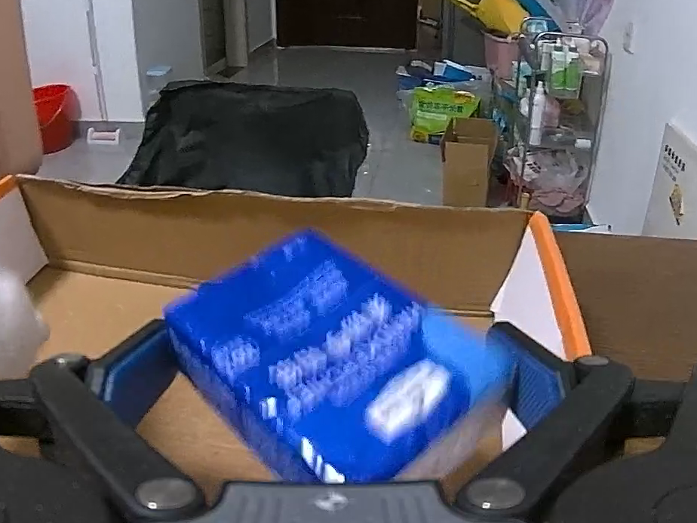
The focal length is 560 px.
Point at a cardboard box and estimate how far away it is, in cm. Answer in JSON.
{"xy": [471, 140], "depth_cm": 200.9}
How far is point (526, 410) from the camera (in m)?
0.111
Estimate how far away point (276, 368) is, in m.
0.110
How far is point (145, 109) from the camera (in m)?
2.735
